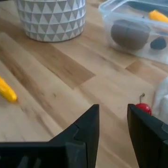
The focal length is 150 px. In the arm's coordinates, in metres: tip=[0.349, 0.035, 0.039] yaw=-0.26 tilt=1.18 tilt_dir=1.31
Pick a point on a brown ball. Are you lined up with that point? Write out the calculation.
Brown ball: at (130, 34)
Where the gripper would land if it went straight down: (111, 144)
Gap right in the picture ≈ 0.035 m
Gap up in the picture ≈ 0.159 m
Picture right, in the arm's axes = (cos(yaw), sin(yaw)) = (cos(-0.26), sin(-0.26)) = (0.966, -0.257)
Picture up, in the arm's axes = (-sin(yaw), cos(yaw)) = (0.257, 0.966)
Move = gap right × picture right + gap up × picture up = 0.035 × (0.966, -0.257) + 0.159 × (0.257, 0.966) = (0.075, 0.145) m
Target = tip + move = (0.349, 0.035) + (0.075, 0.145) = (0.424, 0.180) m
Distance to move = √(0.075² + 0.145²) = 0.163 m
Lined up (within 0.02 m)? 0.163 ≥ 0.02, so no
